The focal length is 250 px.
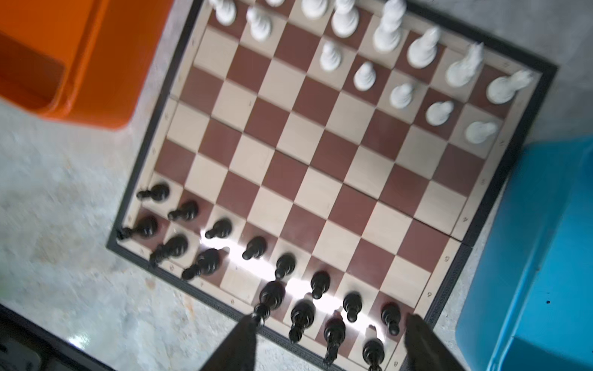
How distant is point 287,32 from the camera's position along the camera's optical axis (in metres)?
0.208

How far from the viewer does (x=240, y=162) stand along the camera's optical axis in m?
0.223

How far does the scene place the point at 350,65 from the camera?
0.652 feet

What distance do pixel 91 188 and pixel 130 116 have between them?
0.080m

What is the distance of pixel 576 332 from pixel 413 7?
11.00 inches

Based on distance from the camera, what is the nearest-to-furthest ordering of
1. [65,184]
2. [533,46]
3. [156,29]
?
[533,46], [156,29], [65,184]

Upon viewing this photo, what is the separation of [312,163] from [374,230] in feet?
0.236

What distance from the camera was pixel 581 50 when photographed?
17.1 centimetres

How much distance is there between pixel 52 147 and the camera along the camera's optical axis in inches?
11.18

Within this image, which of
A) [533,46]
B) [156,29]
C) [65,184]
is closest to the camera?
[533,46]

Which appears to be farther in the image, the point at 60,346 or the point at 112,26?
the point at 60,346

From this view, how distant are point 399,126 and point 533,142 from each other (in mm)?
108

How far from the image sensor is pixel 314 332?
216mm

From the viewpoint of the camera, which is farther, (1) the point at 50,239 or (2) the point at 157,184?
(1) the point at 50,239

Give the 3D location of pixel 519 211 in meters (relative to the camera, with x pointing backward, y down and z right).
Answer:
(-0.162, 0.018, 0.160)

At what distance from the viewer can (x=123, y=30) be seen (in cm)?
21.9

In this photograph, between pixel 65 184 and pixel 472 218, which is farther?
pixel 65 184

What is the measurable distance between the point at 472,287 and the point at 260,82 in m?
0.237

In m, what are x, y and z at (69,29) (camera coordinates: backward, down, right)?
(-0.268, -0.138, -0.209)

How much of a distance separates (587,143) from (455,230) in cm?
9.3

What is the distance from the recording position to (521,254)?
0.150m

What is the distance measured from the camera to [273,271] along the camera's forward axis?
221 millimetres

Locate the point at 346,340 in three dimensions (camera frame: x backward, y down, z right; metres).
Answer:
(-0.210, 0.122, 0.043)
